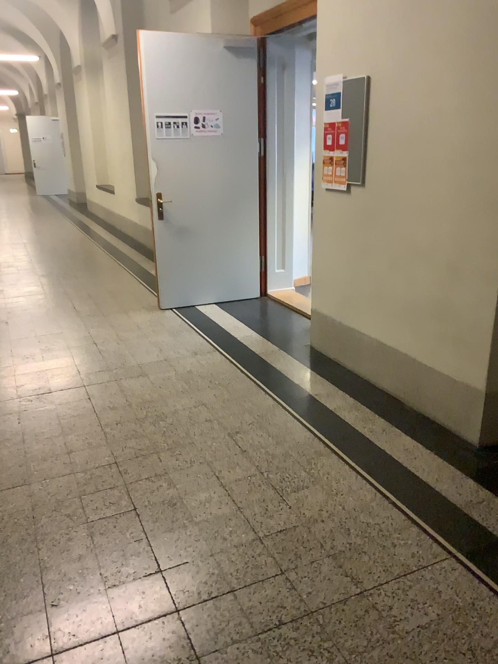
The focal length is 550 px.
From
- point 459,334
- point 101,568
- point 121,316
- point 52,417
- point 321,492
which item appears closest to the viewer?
point 101,568

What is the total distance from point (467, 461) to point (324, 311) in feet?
5.44

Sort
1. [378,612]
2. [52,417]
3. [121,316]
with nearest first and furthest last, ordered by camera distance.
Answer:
[378,612] → [52,417] → [121,316]

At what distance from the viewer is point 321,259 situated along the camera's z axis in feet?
12.9

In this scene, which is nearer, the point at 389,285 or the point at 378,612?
the point at 378,612

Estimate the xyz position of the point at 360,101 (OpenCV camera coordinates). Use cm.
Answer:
(67, -133, 327)

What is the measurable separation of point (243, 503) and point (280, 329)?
7.68ft

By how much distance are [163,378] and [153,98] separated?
8.29 feet

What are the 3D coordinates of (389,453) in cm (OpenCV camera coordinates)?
(70, 64, 272)

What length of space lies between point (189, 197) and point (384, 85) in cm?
233

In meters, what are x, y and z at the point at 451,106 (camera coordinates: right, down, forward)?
(0.96, -1.04, 2.61)

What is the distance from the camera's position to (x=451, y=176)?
2.68 meters

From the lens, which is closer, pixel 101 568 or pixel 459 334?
pixel 101 568

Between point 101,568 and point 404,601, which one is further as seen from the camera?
point 101,568

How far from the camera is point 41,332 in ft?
14.9

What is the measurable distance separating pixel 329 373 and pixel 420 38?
2036 mm

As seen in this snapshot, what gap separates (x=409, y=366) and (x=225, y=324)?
1902 millimetres

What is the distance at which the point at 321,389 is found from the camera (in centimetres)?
349

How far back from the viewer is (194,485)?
98.8 inches

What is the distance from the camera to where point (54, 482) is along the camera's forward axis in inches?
100

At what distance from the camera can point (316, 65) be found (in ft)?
11.6

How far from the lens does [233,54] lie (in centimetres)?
480

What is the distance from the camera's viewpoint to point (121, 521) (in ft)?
7.46
